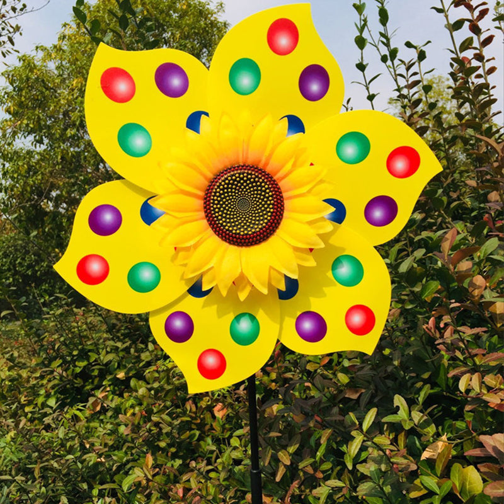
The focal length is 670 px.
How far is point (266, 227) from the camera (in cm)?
59.6
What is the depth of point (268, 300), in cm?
62.6
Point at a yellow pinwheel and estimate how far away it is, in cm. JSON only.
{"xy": [241, 199], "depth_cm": 59.4}
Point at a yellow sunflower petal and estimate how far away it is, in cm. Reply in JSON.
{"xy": [142, 107], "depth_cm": 63.0}
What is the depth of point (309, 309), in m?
0.62
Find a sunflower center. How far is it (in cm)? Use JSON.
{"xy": [243, 205], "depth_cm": 59.5}
